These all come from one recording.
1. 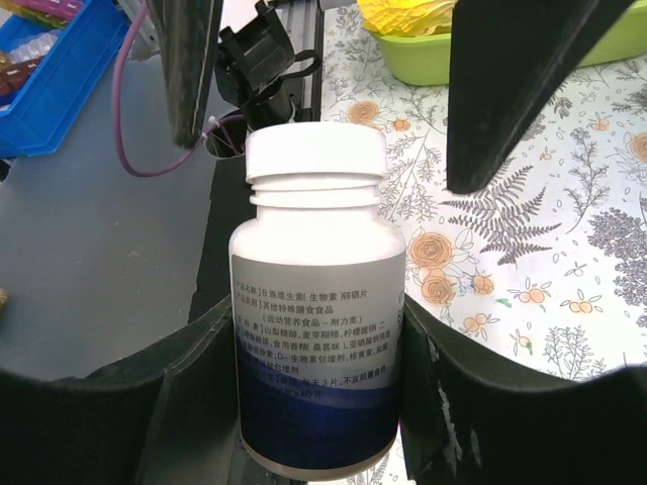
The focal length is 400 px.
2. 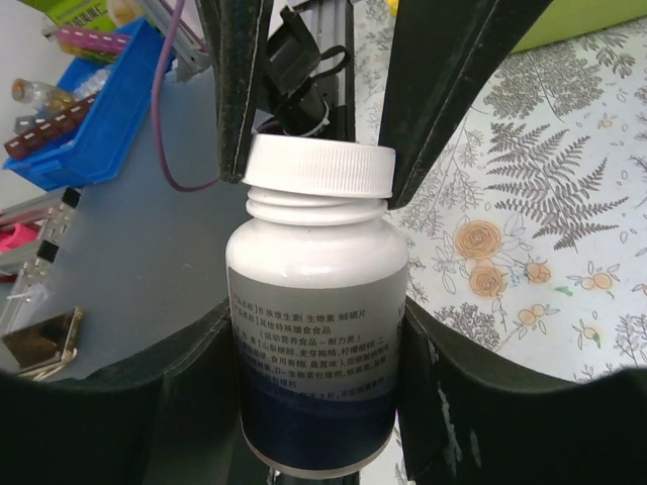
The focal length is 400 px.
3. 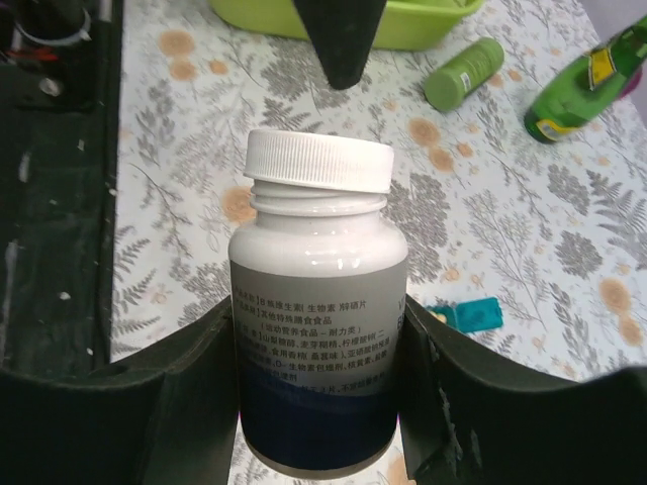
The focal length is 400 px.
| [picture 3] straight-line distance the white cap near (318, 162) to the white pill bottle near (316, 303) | 0.032 metres |
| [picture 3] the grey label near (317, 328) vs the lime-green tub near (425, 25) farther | The lime-green tub |
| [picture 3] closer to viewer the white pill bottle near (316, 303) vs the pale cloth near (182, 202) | The white pill bottle |
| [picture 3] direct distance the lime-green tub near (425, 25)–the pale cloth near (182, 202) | 0.349 metres |
